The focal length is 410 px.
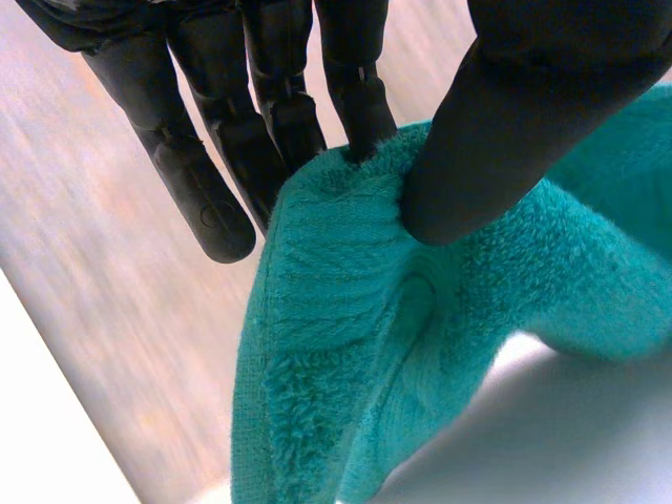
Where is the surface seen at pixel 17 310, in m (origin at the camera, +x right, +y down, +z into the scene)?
(-0.429, 0.074, 0.548)

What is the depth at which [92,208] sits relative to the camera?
571 millimetres

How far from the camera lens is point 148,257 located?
0.573 m

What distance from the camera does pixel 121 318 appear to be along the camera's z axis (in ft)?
1.861

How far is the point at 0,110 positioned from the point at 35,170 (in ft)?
0.316

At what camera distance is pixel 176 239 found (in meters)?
0.577

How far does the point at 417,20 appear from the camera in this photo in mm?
623

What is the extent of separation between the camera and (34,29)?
56.7 centimetres

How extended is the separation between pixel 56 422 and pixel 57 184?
315mm

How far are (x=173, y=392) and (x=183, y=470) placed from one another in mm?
109

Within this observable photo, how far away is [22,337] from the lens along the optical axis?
1.757 ft

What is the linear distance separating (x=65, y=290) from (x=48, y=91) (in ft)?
0.914

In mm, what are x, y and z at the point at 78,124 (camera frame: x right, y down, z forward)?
(-362, -184, 572)

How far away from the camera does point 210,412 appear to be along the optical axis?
572 millimetres

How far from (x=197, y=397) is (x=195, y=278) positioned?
0.543 feet

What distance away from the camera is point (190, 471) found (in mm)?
566

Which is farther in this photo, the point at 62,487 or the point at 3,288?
the point at 3,288

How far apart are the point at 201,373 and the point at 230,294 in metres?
0.117

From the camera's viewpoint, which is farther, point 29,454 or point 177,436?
point 177,436

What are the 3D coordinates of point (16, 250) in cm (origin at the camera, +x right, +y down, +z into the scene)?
(-44.2, -0.7, 56.3)
